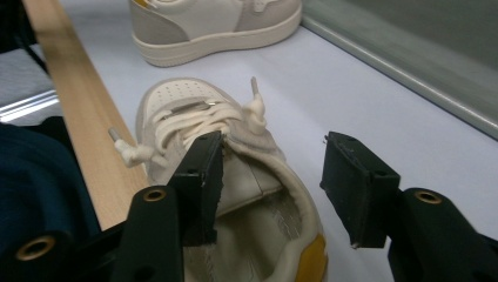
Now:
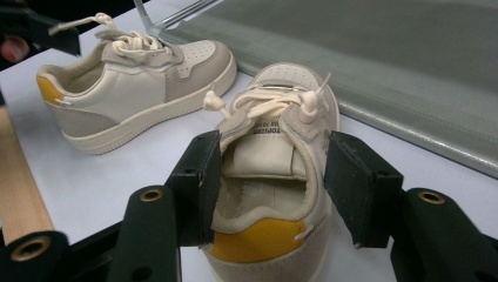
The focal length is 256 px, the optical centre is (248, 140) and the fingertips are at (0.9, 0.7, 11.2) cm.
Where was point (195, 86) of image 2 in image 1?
[264, 23]
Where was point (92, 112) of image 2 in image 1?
[172, 21]
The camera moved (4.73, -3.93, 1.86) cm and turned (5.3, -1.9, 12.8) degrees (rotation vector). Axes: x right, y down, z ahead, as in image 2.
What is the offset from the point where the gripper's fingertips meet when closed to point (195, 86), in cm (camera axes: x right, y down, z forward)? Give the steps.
Same point in image 1: (264, 23)
Lens distortion: small
Without the rotation = (264, 23) rotated by (-5.3, 1.9, -12.8) degrees = (249, 49)
Shift in x = 249 - 195 = 54 px
Pixels from centre = 249 - 248 = 1 px
Depth = (focal length * move right - pixels from centre * move ahead) / shift = (256 * 4.73 - 1 * 1.86) / 54 = (1210.88 - 1.86) / 54 = 1209.02 / 54 = 22.4 cm
Right of the camera = (x - centre x) * depth / focal length = (195 - 248) * 22.4 / 256 = -4.6 cm
Down from the camera = (y - centre y) * depth / focal length = (86 - 140) * 22.4 / 256 = -4.7 cm
From the fingertips = (right, down, depth) - fingertips = (-4.6, -4.7, 22.4) - (0.9, 0.7, 11.2) = (-5.5, -5.4, 11.2) cm
Is that point where the fingertips would close? no
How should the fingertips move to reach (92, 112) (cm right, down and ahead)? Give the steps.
Same point in image 1: (172, 21)
Lens distortion: small
Without the rotation = (172, 21) rotated by (-5.3, 1.9, -12.8) degrees = (163, 67)
Shift in x = 163 - 92 = 71 px
Pixels from centre = 163 - 248 = -85 px
Depth = (focal length * move right - pixels from centre * move ahead) / shift = (256 * 4.73 - (-85) * 1.86) / 71 = (1210.88 - (-158.1)) / 71 = 1368.98 / 71 = 19.3 cm
Right of the camera: about -11.9 cm
Down from the camera: about -2.2 cm
From the fingertips = (right, down, depth) - fingertips = (-11.9, -2.2, 19.3) - (0.9, 0.7, 11.2) = (-12.8, -2.9, 8.1) cm
Is that point where the fingertips would close? no
